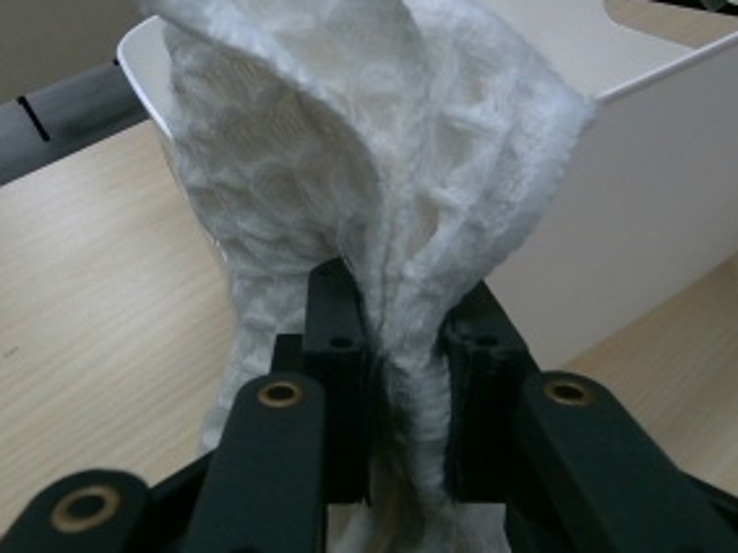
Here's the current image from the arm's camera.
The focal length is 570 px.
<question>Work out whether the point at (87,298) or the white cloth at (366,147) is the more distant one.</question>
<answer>The point at (87,298).</answer>
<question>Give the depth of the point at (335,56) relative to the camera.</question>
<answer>89 millimeters.</answer>
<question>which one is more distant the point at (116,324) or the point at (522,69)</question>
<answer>The point at (116,324).</answer>
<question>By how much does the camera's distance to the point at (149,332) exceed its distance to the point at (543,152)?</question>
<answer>230 millimeters.</answer>
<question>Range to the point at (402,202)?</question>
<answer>88 millimeters.</answer>
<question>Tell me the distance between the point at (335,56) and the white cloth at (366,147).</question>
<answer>16 millimeters.</answer>
